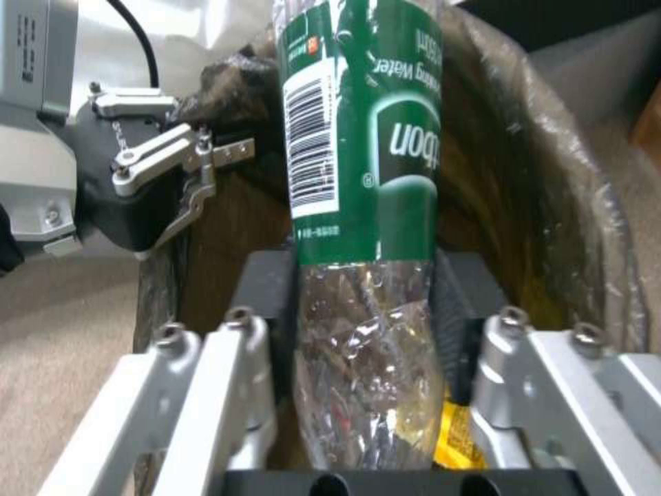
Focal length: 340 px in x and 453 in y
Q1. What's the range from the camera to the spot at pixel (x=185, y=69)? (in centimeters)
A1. about 41.6 centimeters

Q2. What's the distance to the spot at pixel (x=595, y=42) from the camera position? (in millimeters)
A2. about 557 millimeters

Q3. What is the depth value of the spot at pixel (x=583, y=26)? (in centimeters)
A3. about 53.8 centimeters

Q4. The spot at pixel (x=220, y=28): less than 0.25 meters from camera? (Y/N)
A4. N

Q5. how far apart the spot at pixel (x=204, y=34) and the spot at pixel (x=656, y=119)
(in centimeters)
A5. about 79.2 centimeters

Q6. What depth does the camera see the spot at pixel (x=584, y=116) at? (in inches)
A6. about 26.4 inches

